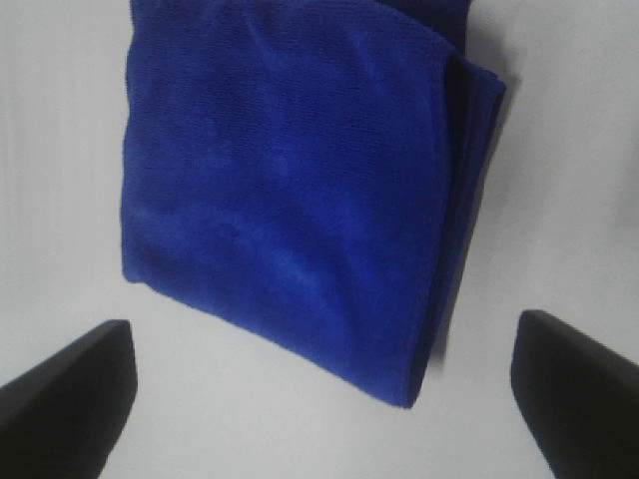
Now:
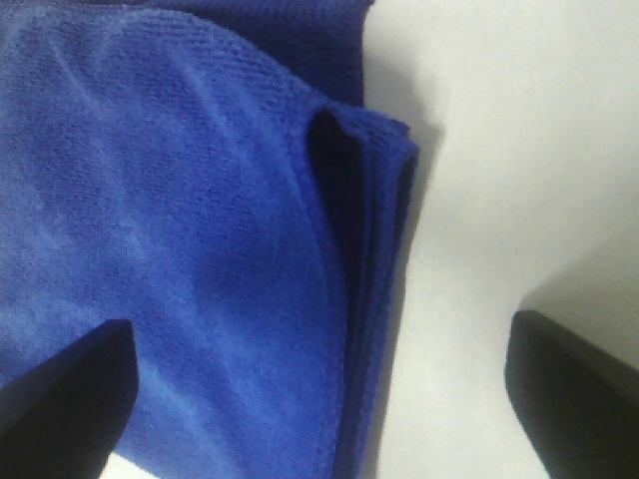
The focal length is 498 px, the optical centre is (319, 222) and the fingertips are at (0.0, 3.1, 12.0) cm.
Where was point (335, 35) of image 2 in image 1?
[450, 13]
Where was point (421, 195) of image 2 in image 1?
[501, 124]
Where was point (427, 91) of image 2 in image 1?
[510, 52]
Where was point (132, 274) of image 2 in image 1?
[276, 186]
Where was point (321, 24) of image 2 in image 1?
[439, 7]
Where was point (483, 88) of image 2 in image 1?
[550, 51]
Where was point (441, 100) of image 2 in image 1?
[520, 59]
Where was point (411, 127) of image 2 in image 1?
[498, 75]
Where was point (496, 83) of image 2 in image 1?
[559, 48]
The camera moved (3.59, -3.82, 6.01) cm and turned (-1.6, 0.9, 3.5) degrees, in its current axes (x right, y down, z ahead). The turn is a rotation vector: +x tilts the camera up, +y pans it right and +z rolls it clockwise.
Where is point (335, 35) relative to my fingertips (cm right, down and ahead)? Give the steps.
Same point in image 1: (450, 13)
Lens distortion: small
With the camera's turn undone = (450, 13) rotated by (1.6, -0.9, -3.5) degrees = (430, -10)
Parallax in x = 430 - 335 = 95 px
Pixels from centre = 430 - 319 = 111 px
Depth = (focal length * move right - pixels from centre * move ahead) / parallax = (498 * 3.59 - 111 * 6.01) / 95 = (1787.82 - 667.11) / 95 = 1120.71 / 95 = 11.8 cm
Right of the camera = (x - centre x) * depth / focal length = (335 - 319) * 11.8 / 498 = 0.4 cm
Down from the camera = (y - centre y) * depth / focal length = (35 - 222) * 11.8 / 498 = -4.4 cm
From the fingertips = (right, down, depth) - fingertips = (0.4, -4.4, 11.8) - (0.0, 3.1, 12.0) = (0.4, -7.5, -0.2) cm
If I closed now, would that point be between the fingertips? no
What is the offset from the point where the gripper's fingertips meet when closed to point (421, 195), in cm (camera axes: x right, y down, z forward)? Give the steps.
Same point in image 1: (501, 124)
Lens distortion: small
With the camera's turn undone = (501, 124) rotated by (1.6, -0.9, -3.5) degrees = (487, 99)
Parallax in y = 99 - 195 = -96 px
Pixels from centre = 99 - 222 = -123 px
Depth = (focal length * move down - pixels from centre * move ahead) / parallax = (498 * (-3.82) - (-123) * 6.01) / (-96) = (-1902.36 - (-739.23)) / (-96) = -1163.13 / (-96) = 12.1 cm
Right of the camera = (x - centre x) * depth / focal length = (421 - 319) * 12.1 / 498 = 2.5 cm
Down from the camera = (y - centre y) * depth / focal length = (195 - 222) * 12.1 / 498 = -0.7 cm
From the fingertips = (right, down, depth) - fingertips = (2.5, -0.7, 12.1) - (0.0, 3.1, 12.0) = (2.5, -3.8, 0.1) cm
If I closed now, would that point be between the fingertips? no
